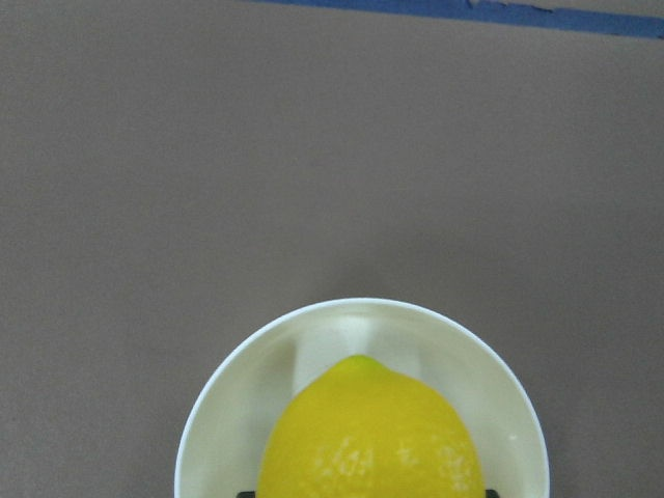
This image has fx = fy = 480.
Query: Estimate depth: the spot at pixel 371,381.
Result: About 0.162 metres
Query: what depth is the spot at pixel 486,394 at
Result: About 0.179 metres
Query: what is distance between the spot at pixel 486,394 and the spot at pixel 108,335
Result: About 0.151 metres
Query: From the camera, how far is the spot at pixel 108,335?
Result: About 0.197 metres
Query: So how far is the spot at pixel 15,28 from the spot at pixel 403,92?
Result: About 0.165 metres
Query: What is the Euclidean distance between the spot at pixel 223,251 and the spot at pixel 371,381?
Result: About 0.082 metres
